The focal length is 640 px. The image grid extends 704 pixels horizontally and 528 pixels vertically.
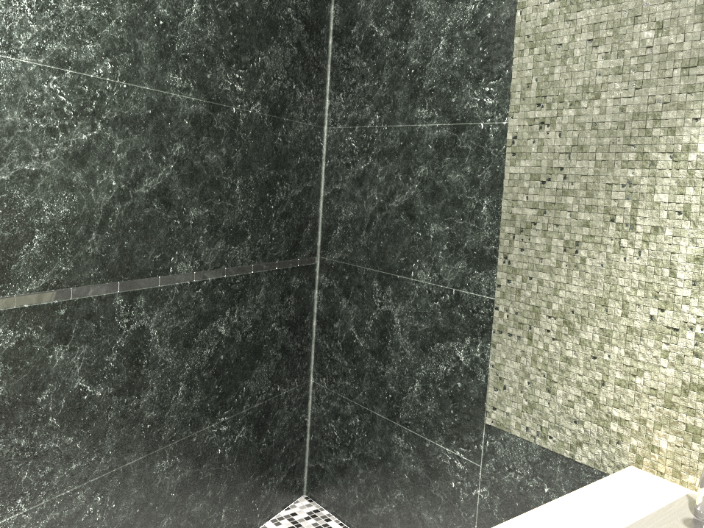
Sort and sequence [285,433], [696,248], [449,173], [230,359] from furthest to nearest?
[285,433] → [230,359] → [449,173] → [696,248]

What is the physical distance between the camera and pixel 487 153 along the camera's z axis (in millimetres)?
1993

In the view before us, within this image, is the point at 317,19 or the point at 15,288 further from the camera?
the point at 317,19

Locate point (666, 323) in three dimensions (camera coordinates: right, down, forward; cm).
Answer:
(78, 15, 150)

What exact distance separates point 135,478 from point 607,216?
1588 millimetres

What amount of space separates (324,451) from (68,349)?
1319 mm

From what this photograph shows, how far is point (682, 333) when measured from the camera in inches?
57.8

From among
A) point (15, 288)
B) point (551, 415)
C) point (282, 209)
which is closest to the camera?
point (15, 288)

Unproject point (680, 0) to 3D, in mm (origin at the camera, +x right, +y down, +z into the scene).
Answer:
(792, -640, 1449)

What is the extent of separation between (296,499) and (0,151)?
192 centimetres

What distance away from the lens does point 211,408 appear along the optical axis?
7.66ft

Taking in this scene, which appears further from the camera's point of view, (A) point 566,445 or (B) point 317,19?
(B) point 317,19

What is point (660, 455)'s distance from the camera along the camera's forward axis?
152 cm

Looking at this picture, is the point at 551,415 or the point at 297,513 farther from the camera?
the point at 297,513

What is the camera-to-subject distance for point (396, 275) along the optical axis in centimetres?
239

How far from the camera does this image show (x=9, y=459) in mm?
1705

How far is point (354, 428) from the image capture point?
2.63 metres

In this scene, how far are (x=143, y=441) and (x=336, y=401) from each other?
866 mm

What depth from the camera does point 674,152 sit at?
4.84ft

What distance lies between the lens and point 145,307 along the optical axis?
2.02 m

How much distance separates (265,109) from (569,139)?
1152 millimetres

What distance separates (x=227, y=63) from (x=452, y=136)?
78cm

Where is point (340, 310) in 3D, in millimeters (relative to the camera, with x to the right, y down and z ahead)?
(-45, 193, 2700)
